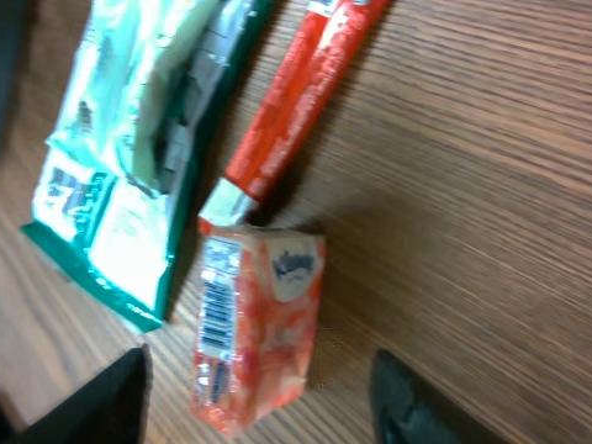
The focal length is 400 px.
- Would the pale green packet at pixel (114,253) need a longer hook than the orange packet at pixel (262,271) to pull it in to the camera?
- yes
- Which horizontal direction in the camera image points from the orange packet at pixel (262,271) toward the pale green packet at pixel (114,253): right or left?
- left
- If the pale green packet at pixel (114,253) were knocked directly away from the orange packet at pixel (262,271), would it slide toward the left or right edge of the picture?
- left
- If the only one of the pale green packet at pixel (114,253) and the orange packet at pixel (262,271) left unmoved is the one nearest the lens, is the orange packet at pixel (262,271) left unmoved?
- yes
